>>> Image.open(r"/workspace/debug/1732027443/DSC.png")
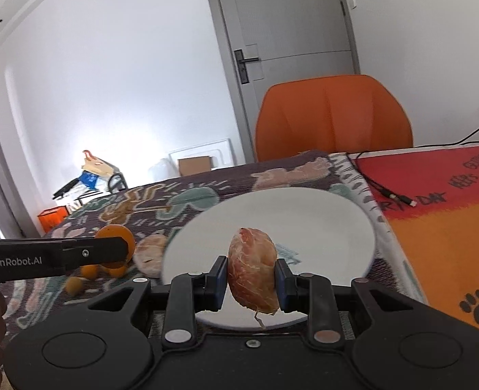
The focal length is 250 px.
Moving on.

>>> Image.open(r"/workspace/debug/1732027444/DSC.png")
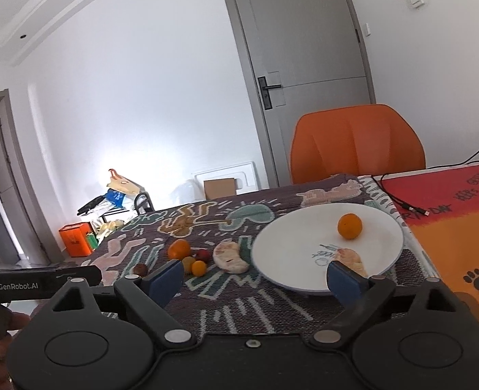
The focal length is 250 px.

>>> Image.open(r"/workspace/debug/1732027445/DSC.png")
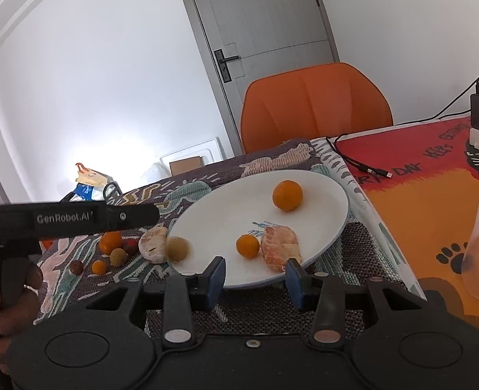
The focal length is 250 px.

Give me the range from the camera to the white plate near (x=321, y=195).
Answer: 28.5 centimeters
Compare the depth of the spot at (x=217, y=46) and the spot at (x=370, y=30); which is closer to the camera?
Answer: the spot at (x=370, y=30)
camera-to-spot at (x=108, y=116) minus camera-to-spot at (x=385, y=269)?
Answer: 153.0 centimeters
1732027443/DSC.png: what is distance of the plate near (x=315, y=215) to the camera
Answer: 27.9 centimeters
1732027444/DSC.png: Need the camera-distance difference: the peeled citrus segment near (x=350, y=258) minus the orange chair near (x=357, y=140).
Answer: -52.1 centimeters
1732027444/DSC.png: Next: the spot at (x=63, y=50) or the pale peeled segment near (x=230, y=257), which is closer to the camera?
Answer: the pale peeled segment near (x=230, y=257)
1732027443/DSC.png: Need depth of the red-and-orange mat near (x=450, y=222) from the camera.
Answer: 23.3 centimeters
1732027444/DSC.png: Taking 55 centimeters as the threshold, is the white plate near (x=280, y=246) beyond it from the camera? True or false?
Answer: false
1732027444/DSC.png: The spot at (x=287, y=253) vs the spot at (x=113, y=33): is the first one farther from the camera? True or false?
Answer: false
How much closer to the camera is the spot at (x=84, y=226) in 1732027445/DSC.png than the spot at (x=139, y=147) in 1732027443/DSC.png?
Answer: 169.3 centimeters
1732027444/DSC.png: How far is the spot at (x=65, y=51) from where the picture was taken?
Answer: 169.6 centimeters
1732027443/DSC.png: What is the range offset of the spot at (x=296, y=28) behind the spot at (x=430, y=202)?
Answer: 107.9 centimeters
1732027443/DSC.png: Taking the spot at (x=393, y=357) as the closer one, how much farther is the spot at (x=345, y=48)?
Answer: 133.2 centimeters
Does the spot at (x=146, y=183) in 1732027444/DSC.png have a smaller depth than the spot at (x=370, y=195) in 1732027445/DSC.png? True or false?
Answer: false
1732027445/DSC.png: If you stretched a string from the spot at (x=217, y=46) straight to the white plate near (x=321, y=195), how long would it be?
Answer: 156.8 centimeters
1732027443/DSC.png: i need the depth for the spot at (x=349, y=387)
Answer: 3.7 centimeters
